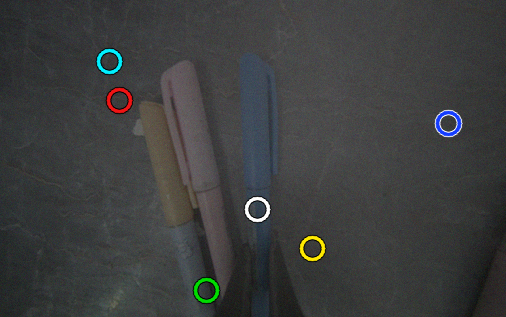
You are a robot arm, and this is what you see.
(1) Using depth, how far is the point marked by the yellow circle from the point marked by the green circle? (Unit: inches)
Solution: Around 2.3 inches
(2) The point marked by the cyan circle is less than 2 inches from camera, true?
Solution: No
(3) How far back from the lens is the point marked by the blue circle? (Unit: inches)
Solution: Around 3.5 inches
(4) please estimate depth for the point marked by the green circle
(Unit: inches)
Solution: Around 3.6 inches
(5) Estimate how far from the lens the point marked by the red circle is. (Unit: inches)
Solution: Around 3.8 inches
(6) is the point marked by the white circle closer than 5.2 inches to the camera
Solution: Yes
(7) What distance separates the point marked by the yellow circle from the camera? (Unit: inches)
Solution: Around 3.8 inches
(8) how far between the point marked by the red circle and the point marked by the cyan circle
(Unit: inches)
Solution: Around 0.8 inches
